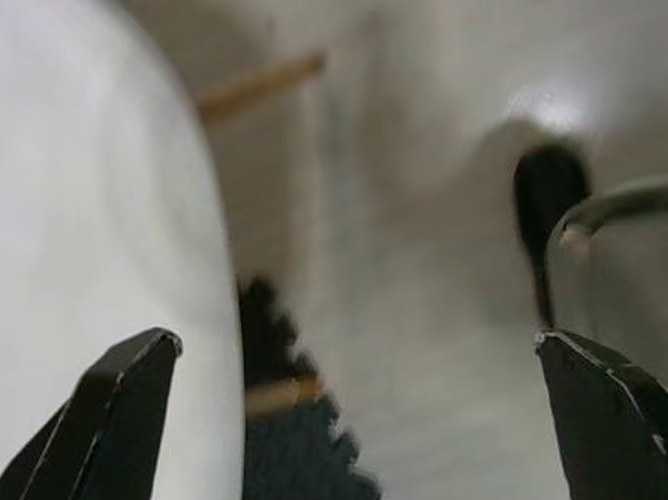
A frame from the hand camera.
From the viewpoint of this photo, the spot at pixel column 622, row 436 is 8.4 centimetres away.
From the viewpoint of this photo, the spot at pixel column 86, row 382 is 8.5 centimetres away.
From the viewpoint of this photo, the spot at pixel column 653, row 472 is 7.7 centimetres away.
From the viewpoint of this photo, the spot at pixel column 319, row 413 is 71.9 centimetres away.
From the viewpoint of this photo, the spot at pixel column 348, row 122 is 62.6 centimetres away.
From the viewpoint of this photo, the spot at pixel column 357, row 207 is 63.5 centimetres away.
